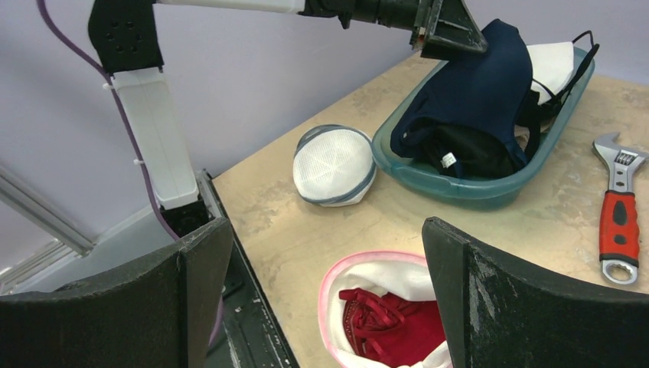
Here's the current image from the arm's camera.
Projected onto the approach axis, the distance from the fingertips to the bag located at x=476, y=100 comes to 30.1 cm.
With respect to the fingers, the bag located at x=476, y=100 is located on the right.
